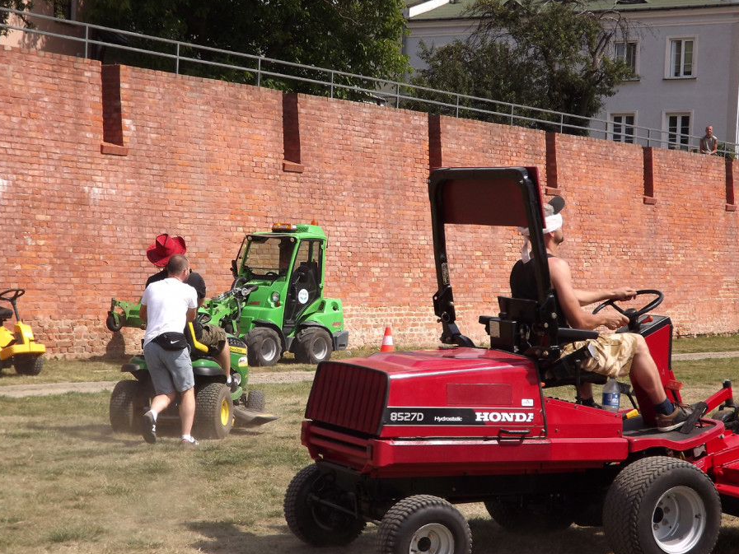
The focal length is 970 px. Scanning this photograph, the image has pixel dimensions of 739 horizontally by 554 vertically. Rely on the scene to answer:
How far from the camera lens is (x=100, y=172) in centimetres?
1503

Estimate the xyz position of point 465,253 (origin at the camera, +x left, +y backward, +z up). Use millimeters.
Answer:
(-2041, -20716, 510)

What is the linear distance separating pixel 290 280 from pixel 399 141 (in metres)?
5.21

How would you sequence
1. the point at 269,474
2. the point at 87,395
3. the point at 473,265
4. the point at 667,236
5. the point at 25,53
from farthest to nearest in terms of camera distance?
the point at 667,236 → the point at 473,265 → the point at 25,53 → the point at 87,395 → the point at 269,474

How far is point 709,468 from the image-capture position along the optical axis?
19.1 feet

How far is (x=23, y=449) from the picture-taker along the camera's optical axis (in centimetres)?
806

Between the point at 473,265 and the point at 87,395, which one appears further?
the point at 473,265

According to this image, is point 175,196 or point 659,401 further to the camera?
point 175,196

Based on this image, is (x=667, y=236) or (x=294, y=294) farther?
(x=667, y=236)

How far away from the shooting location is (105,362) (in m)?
14.7

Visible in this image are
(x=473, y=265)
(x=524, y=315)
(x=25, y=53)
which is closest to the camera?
(x=524, y=315)

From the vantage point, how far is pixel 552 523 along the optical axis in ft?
19.6

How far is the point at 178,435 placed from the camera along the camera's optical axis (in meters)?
8.94

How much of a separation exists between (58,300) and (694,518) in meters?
11.2

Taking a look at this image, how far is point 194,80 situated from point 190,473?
1030 centimetres

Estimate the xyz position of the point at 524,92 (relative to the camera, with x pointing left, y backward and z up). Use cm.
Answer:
(-566, -3547, 675)

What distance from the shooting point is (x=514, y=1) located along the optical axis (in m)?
35.3

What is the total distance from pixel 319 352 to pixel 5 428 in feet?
24.1

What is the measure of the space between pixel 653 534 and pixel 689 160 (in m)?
22.6

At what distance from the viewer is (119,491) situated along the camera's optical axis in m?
6.75

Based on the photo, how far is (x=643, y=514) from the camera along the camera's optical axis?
520cm

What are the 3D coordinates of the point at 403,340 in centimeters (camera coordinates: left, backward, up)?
(-68, -1948, -127)

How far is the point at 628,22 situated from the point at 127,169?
28.7 m
